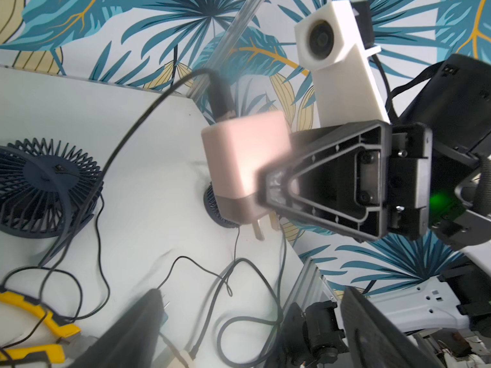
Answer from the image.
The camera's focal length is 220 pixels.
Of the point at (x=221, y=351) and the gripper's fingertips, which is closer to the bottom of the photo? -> The point at (x=221, y=351).
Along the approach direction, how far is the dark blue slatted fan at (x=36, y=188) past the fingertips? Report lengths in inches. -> 7.1 inches.
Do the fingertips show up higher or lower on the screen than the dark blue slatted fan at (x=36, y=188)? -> Lower.
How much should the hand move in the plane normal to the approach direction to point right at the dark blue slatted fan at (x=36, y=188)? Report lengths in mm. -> Left: 278 millimeters, down: 55 millimeters.
